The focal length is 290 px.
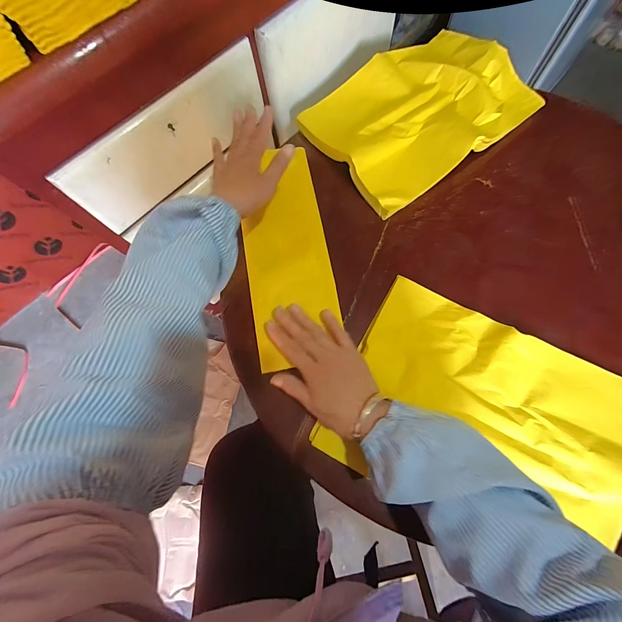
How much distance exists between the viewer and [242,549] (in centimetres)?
37.3

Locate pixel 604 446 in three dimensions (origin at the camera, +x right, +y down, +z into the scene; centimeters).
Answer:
(36.0, 16.6, 35.7)

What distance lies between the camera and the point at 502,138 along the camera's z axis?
488mm

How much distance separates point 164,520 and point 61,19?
40.78 inches

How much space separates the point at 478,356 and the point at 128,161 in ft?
1.819

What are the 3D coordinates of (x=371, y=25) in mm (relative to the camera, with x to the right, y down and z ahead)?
(116, -545, 556)

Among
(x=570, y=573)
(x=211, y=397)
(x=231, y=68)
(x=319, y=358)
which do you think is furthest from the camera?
(x=211, y=397)

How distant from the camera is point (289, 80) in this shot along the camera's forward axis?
1.661 feet

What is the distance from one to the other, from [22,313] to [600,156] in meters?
1.569

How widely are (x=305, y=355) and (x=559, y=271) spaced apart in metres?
0.382

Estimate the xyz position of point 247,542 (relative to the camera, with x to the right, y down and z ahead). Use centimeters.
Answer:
(-8.2, 30.3, 38.0)

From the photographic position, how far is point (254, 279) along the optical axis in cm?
43.0

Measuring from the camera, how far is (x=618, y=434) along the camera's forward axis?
0.360 m

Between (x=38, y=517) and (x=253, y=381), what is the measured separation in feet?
0.859

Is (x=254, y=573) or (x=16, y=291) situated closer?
(x=254, y=573)

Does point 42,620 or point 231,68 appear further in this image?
point 231,68

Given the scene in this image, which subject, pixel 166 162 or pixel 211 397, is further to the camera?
pixel 211 397

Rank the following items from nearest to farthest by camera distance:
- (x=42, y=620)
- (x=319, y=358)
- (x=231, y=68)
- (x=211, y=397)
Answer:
(x=42, y=620) < (x=319, y=358) < (x=231, y=68) < (x=211, y=397)

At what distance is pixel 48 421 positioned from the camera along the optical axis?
192mm

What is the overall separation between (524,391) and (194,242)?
1.471 ft

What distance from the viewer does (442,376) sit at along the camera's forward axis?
38.9 cm

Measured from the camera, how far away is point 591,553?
0.220 m

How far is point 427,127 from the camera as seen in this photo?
48.0cm
